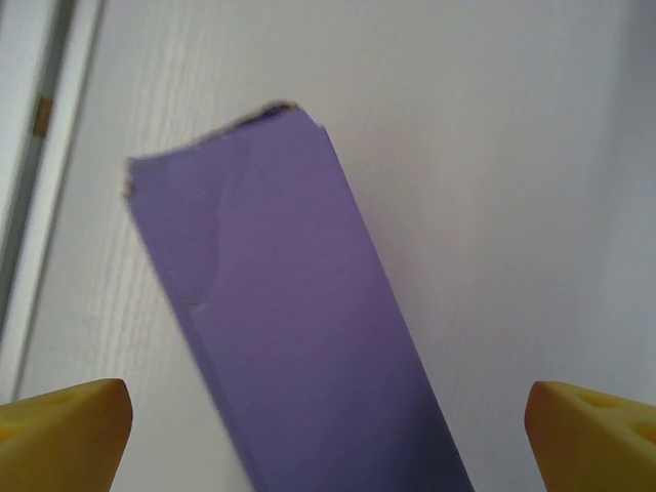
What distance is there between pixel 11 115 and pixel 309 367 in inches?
6.71

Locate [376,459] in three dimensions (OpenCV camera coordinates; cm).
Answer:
(0.9, 4.3, 7.9)

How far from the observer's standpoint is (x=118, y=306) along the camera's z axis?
0.545 feet

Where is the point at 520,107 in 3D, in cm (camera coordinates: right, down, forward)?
(8.8, -6.4, 18.5)

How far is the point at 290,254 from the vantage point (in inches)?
3.03

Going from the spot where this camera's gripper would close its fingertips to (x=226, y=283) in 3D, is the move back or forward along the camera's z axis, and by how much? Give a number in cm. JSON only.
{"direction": "back", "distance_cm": 1.9}

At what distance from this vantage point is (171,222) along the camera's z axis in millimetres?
73

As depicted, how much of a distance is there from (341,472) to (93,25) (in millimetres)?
192

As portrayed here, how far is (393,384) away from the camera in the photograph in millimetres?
81

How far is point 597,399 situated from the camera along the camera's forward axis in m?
0.081

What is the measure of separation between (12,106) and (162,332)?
111 mm

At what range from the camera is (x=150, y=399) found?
167mm

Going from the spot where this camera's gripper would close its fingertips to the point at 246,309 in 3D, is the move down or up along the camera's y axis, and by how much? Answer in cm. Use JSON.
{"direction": "up", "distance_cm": 2.4}

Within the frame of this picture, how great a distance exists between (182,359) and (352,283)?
11.8 cm

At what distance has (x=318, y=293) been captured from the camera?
78 mm

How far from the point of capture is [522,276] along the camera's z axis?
0.185 metres

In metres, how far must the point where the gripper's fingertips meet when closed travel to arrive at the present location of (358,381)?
0.018

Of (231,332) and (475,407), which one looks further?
(475,407)

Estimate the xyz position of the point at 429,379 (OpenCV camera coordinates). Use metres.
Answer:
(0.045, 0.060, 0.179)

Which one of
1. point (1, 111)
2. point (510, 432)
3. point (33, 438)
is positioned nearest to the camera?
point (33, 438)

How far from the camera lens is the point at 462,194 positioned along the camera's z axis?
181 millimetres

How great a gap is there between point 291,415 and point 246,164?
0.048m

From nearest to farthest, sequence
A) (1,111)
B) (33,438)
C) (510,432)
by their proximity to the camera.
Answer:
(33,438) < (1,111) < (510,432)

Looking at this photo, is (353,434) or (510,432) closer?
(353,434)

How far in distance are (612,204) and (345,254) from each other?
0.175 meters

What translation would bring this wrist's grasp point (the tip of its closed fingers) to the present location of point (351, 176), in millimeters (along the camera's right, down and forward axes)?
(8, -66, 82)

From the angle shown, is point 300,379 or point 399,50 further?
point 399,50
